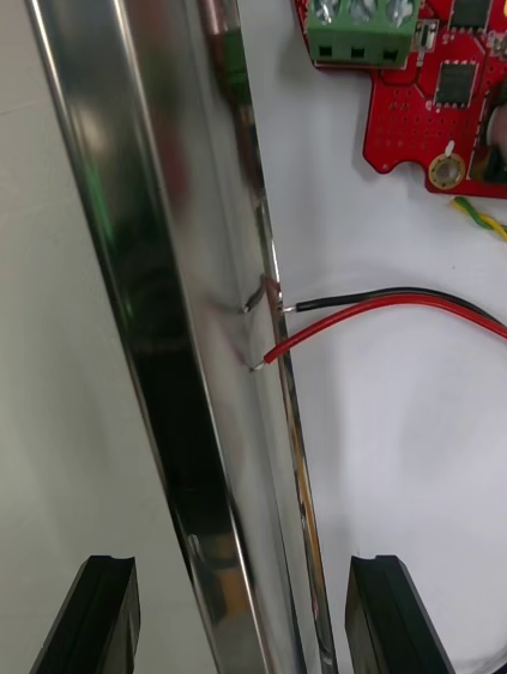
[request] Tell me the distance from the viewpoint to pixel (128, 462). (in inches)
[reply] 4.6in
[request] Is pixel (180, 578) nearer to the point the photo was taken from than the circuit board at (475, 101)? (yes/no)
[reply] no
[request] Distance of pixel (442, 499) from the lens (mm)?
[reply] 118mm
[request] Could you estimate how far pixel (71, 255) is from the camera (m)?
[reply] 0.096m
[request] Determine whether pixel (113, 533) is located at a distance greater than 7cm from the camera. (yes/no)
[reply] yes
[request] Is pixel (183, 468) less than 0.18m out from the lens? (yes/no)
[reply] yes
